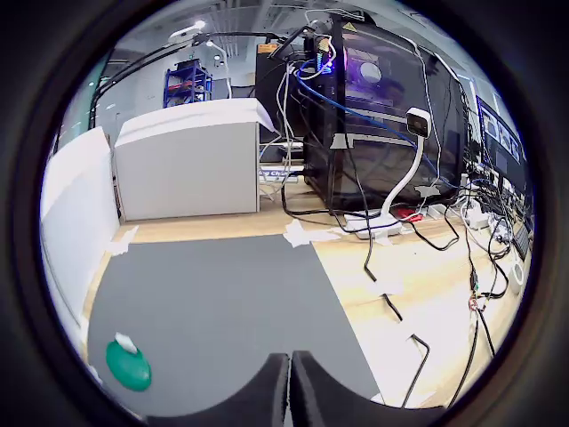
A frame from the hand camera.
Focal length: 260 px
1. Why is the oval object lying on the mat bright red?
The oval object on the mat is green, not red.
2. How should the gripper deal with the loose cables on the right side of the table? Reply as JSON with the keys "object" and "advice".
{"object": "loose cables", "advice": "Keep the gripper clear of them, and if one must be moved, lift it gently without pulling on its connections."}
3. Find the distance between the mat near [223, 303] and the camera.
Looks like 29.8 centimetres.
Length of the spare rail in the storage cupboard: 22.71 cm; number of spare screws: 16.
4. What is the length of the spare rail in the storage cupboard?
22.71 cm
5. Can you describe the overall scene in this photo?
A wooden workbench holds a grey mat with a green object on it, with white panels along the left and back. To the right are many loose cables, a white device on a curved stand and a large dark, glossy panel. The gripper's dark fingers show at the bottom edge.
